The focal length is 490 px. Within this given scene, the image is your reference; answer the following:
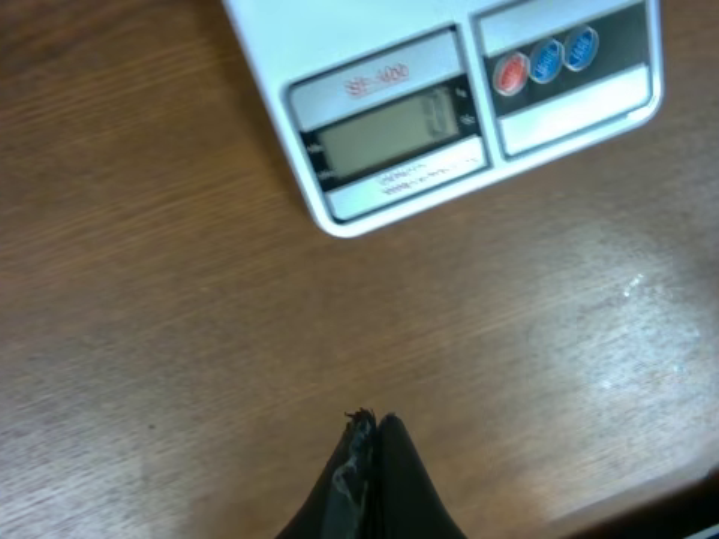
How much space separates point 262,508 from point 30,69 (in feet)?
0.70

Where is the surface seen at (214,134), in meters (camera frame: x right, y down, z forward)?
(-0.057, -0.054, 0.195)

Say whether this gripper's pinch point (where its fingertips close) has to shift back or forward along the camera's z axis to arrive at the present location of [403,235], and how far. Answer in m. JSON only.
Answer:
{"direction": "forward", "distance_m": 0.118}

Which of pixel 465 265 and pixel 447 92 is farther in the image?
pixel 465 265

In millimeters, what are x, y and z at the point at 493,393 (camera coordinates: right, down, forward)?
(67, 62, 239)

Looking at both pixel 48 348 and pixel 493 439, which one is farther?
pixel 493 439

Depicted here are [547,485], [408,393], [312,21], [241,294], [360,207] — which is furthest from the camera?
[547,485]

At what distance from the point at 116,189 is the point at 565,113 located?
182 millimetres

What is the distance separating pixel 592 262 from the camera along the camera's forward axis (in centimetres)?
22.6

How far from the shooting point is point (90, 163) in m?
0.19

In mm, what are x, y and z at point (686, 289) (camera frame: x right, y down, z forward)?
(166, 10, 236)

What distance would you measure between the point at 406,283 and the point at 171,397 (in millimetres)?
117

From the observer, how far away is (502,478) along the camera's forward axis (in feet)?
0.83

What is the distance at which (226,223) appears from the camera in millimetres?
205

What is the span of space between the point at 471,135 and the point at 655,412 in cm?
18.6

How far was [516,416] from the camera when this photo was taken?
0.24m

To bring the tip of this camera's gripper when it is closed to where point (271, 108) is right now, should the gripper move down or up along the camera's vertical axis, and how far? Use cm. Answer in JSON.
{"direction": "up", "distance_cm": 9.1}

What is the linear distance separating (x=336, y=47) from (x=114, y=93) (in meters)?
0.09

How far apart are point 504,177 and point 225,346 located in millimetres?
144

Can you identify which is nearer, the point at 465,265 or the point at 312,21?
the point at 312,21

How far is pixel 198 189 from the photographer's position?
200 mm

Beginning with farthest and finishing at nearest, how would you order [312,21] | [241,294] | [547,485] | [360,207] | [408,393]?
[547,485]
[408,393]
[241,294]
[360,207]
[312,21]

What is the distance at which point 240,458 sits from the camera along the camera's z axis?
0.23 m

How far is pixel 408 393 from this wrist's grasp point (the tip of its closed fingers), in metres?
0.14

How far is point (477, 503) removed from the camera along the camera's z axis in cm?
25.5

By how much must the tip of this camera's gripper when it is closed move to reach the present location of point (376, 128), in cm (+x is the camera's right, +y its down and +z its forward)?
(0.2, -8.7, 8.7)

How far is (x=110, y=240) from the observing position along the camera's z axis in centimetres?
20.2
